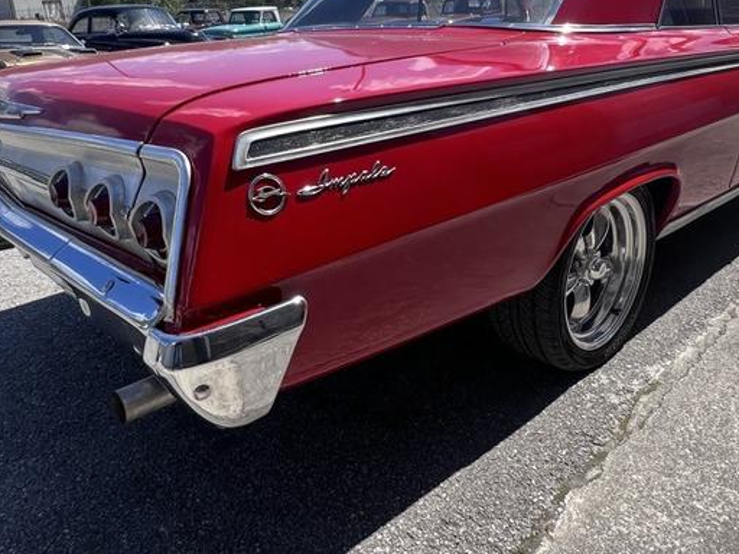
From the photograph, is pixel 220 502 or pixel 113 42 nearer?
pixel 220 502

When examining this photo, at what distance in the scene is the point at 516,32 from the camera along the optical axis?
2.15 meters

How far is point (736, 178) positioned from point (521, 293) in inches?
66.2

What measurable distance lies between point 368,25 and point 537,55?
0.98 m

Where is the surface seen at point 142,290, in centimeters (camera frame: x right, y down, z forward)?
(-48, 2, 143)

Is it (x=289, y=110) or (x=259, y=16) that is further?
(x=259, y=16)

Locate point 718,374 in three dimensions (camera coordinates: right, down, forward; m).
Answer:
(1.24, 0.34, 2.48)

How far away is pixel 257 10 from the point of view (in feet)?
84.2

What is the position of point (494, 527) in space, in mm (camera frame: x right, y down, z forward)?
(325, 643, 1846)

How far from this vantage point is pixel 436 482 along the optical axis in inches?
79.2

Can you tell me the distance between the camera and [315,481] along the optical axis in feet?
6.66

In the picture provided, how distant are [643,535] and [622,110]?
123 cm

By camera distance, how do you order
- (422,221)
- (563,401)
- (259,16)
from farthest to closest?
(259,16)
(563,401)
(422,221)

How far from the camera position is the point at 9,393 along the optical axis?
8.23 ft

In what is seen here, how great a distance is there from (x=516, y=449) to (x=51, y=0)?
6267 centimetres

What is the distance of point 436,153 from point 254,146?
47 centimetres

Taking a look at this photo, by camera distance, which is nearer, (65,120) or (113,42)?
(65,120)

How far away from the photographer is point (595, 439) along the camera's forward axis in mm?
2162

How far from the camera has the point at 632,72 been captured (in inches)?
84.5

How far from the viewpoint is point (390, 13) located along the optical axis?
2699 millimetres

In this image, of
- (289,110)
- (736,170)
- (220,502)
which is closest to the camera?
(289,110)

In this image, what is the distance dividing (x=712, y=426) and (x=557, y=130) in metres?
1.09

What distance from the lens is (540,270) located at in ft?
6.54
